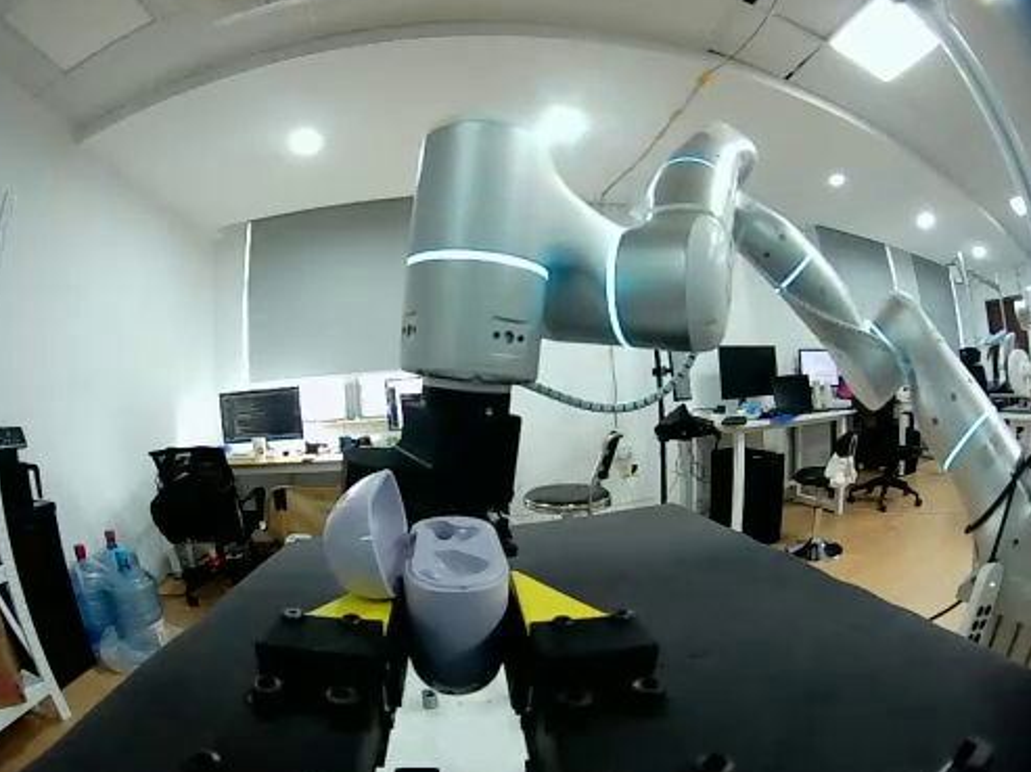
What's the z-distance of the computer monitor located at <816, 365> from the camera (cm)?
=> Looks like 274 centimetres.
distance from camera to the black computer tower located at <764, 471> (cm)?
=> Looks like 201 centimetres.
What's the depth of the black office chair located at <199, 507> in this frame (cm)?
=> Maybe 175 centimetres.
